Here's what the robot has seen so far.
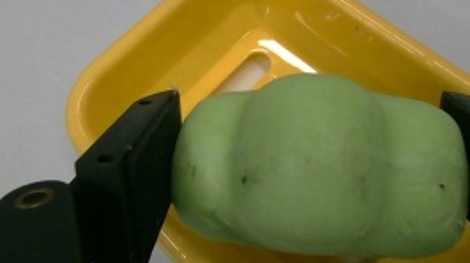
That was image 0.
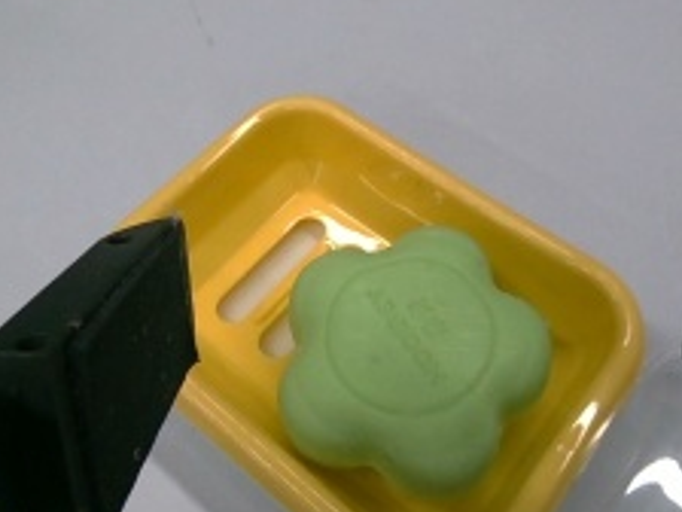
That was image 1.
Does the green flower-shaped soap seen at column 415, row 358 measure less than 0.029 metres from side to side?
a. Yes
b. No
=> b
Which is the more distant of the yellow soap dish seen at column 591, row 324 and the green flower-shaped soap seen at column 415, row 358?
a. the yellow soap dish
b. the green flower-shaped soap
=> a
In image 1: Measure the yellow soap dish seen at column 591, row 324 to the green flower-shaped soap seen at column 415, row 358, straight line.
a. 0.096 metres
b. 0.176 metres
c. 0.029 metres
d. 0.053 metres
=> d
